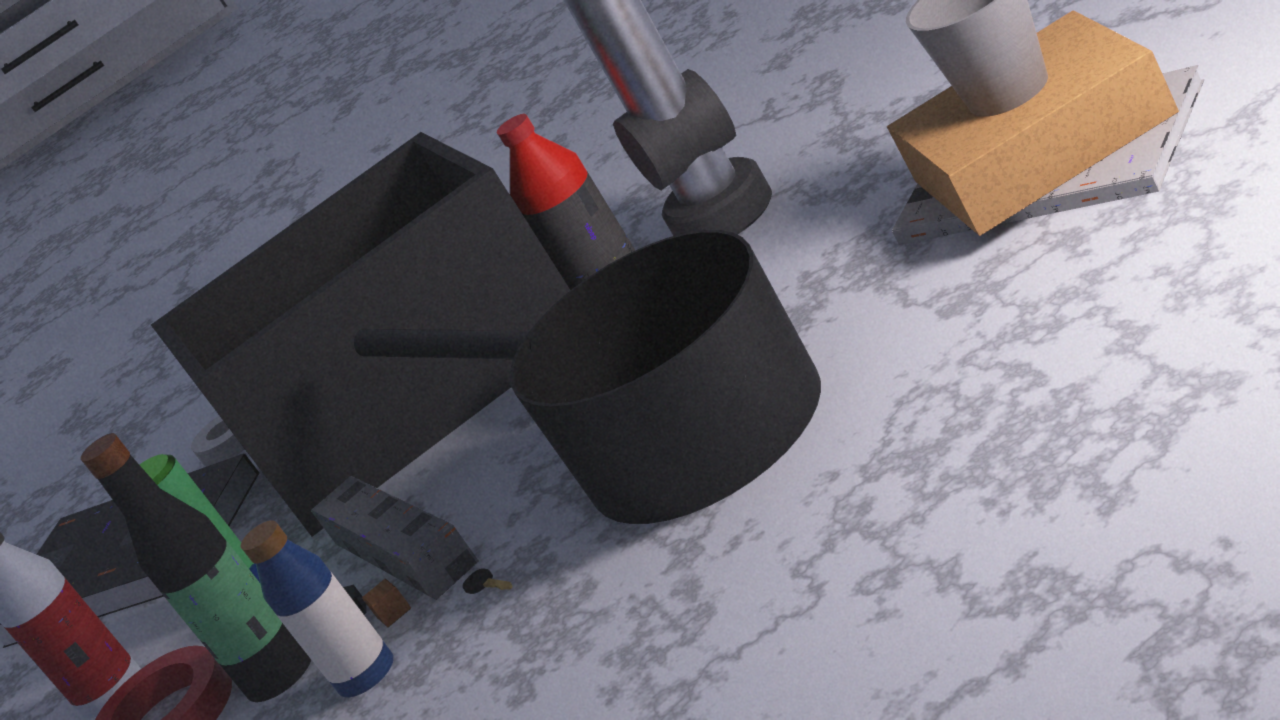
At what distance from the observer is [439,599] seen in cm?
149.7

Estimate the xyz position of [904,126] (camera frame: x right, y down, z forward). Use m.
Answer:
(0.208, -0.183, 1.578)

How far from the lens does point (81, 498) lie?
2022mm

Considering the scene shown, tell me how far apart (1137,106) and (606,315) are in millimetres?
426

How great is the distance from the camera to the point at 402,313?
1670 mm

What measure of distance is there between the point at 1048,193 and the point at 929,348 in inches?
6.46

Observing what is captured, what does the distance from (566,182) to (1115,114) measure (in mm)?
473

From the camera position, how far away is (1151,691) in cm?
104.8

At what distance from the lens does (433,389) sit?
5.573ft

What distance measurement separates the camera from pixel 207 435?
1.937m

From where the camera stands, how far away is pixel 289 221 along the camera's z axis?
2.400 metres

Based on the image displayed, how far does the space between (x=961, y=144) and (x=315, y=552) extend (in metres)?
0.622

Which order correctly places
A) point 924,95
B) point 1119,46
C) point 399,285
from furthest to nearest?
point 924,95, point 399,285, point 1119,46

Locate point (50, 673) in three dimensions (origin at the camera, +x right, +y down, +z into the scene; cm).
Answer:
(-47.1, 25.0, 160.5)

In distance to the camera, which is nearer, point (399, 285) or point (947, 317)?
point (947, 317)

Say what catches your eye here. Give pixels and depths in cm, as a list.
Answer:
- key [483,581]: 147.8 cm
- pot [671,411]: 137.2 cm

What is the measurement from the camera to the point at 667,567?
137.6 cm

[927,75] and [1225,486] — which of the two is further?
[927,75]
